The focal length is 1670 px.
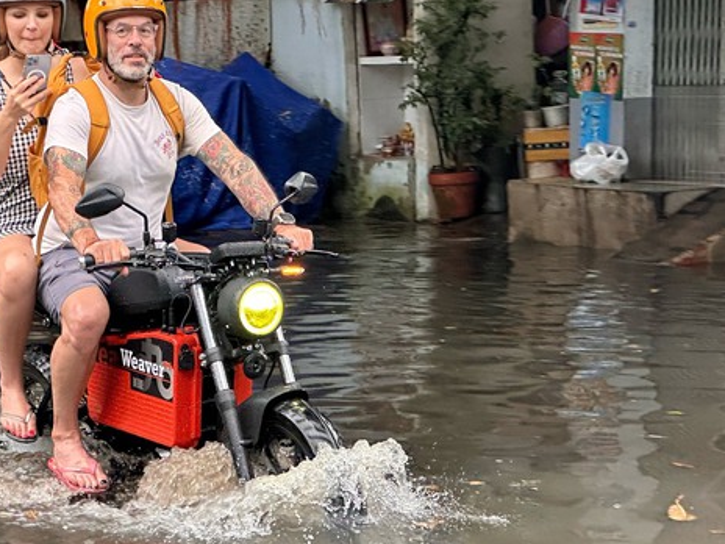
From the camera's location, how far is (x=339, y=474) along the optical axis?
5.02m

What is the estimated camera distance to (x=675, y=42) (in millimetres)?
12821

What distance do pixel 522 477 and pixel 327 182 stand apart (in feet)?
30.1

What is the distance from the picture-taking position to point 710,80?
12.6m

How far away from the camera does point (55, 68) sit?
19.2ft

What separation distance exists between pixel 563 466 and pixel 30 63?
7.74 ft

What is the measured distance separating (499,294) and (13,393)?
455 cm

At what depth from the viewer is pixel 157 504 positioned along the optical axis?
5.41m

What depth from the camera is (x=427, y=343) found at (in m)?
8.59

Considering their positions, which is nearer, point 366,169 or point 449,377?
point 449,377

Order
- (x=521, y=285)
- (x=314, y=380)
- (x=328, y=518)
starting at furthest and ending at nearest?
(x=521, y=285) → (x=314, y=380) → (x=328, y=518)

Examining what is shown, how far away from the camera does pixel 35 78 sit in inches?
217

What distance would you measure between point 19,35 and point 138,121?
0.73m

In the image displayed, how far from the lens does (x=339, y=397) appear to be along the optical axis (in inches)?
287

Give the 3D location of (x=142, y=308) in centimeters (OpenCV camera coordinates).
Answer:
(-72, 12, 547)

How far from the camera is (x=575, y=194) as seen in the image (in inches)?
491

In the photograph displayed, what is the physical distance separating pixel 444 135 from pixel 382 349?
568cm

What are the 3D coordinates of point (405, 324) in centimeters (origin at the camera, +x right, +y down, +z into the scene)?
(24, 29, 916)

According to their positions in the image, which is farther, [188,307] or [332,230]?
[332,230]

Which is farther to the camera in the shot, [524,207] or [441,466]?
[524,207]

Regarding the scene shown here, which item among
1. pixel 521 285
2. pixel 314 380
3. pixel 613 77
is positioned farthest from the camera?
pixel 613 77

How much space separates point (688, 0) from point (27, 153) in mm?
7669

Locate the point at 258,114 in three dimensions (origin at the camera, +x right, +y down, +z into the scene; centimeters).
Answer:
(-91, -137, 1450)
